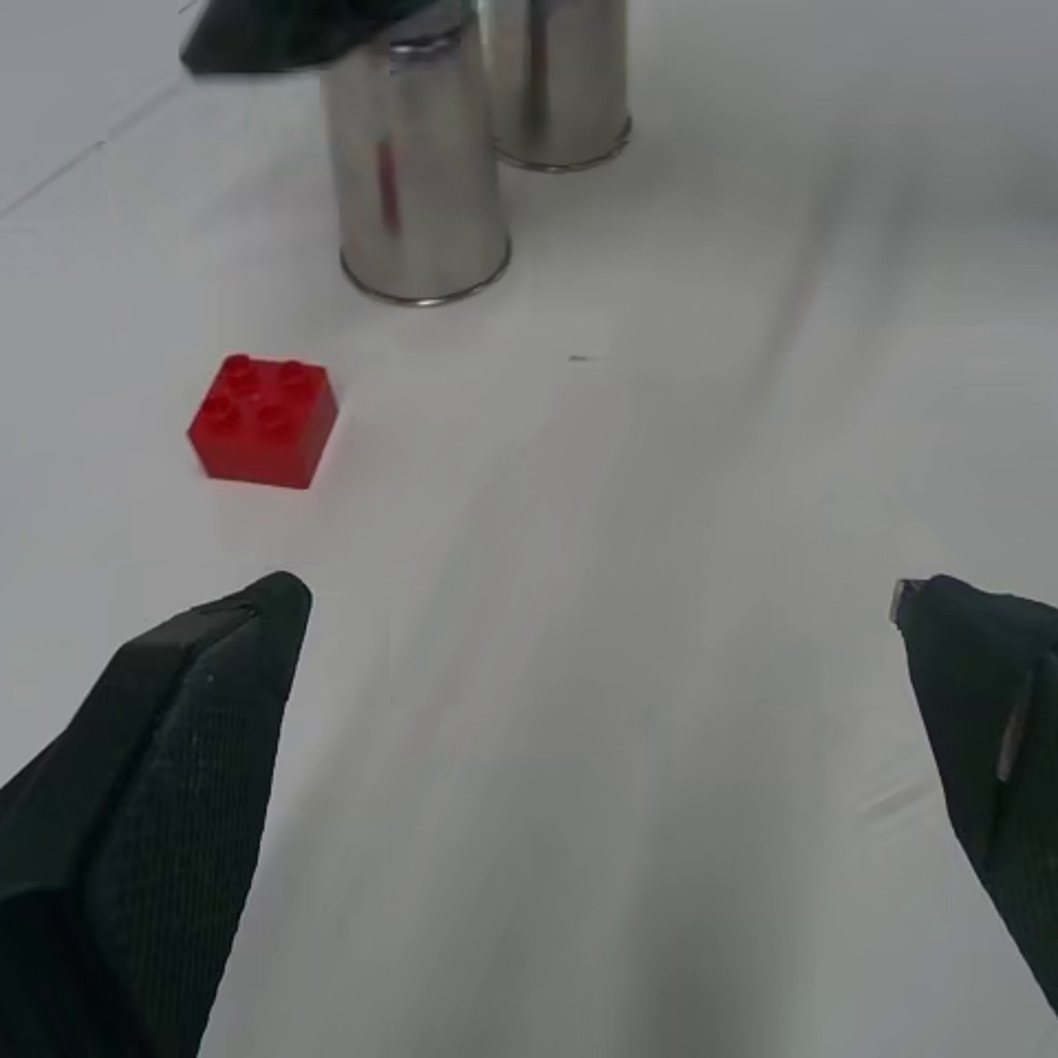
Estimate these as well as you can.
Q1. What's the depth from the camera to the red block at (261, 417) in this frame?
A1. 9.5in.

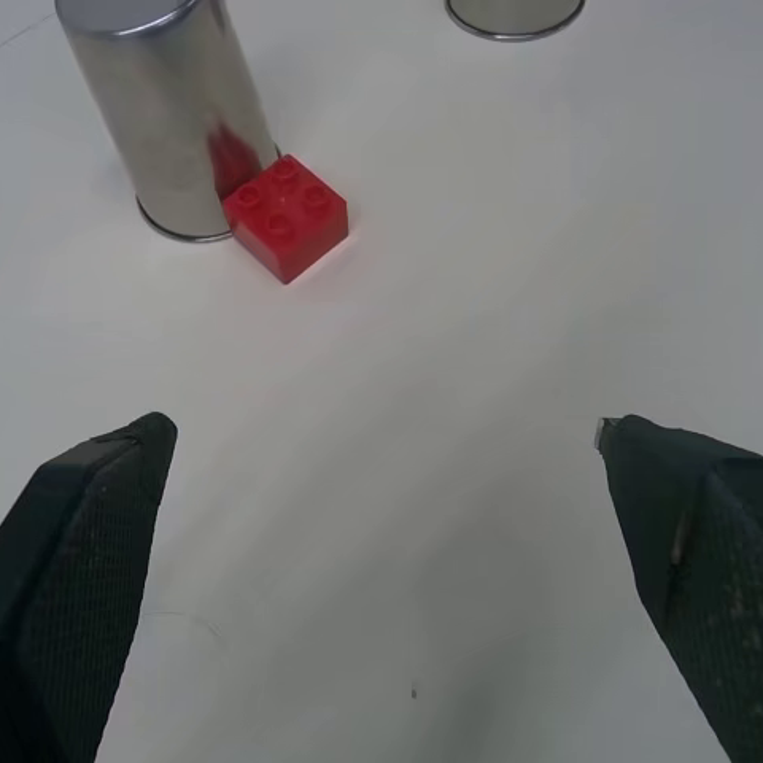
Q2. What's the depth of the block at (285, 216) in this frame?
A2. 8.5in.

